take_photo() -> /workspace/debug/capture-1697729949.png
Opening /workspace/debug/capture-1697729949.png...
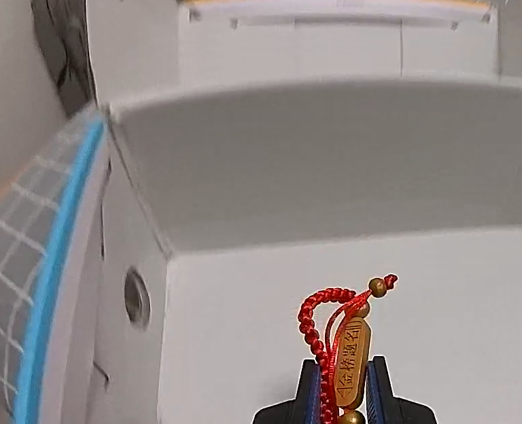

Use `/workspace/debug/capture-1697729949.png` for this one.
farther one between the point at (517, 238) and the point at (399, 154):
The point at (517, 238)
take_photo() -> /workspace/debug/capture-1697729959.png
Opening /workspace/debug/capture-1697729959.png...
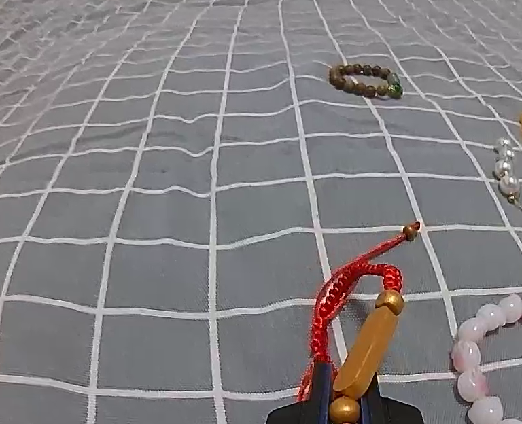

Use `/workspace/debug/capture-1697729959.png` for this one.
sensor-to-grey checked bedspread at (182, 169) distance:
0.229 meters
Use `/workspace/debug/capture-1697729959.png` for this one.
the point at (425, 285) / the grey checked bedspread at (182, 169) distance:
0.141 meters
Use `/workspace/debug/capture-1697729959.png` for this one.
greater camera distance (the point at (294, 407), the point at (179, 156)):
The point at (179, 156)
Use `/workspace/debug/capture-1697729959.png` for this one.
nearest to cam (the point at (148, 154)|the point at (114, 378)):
The point at (114, 378)
